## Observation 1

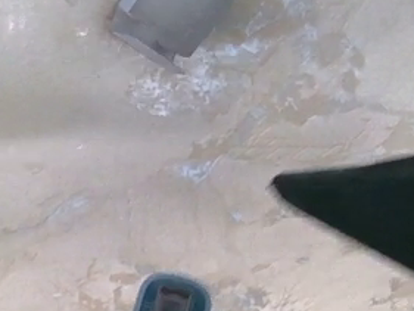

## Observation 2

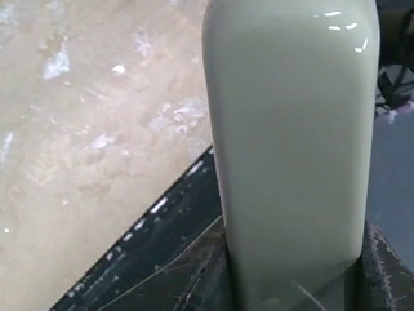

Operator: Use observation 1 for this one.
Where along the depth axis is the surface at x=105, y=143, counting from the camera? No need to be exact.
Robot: Roughly 0.31 m.
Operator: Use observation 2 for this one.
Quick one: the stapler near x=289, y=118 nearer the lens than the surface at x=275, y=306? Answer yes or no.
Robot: Yes.
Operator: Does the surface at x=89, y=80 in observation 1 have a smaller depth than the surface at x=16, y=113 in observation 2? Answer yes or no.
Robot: Yes.
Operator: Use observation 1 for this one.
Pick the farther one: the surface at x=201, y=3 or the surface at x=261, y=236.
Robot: The surface at x=261, y=236.
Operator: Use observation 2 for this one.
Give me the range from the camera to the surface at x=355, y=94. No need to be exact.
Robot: Roughly 0.08 m.
